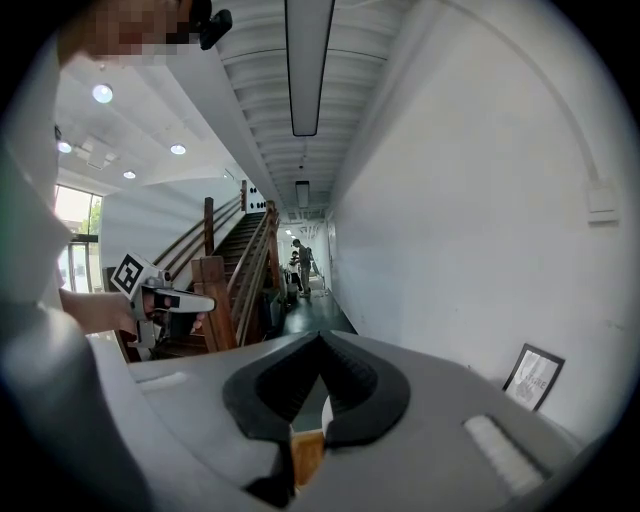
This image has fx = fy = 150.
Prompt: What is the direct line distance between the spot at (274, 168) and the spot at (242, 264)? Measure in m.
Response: 1.66

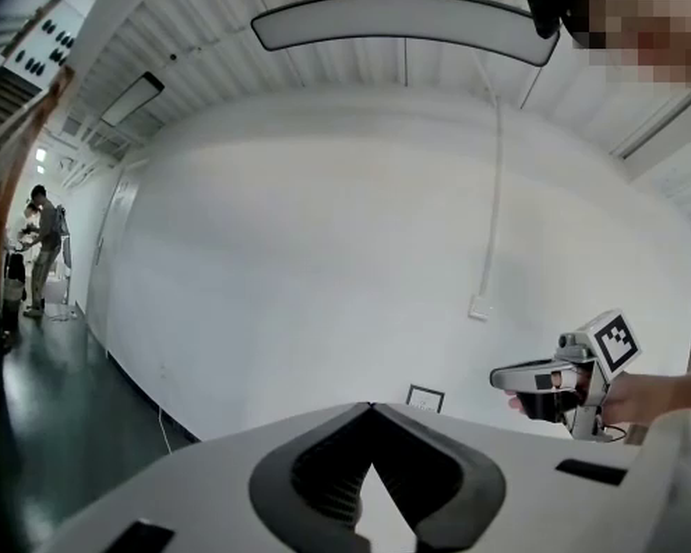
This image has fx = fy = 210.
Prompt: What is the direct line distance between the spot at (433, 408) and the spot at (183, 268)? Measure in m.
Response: 1.67

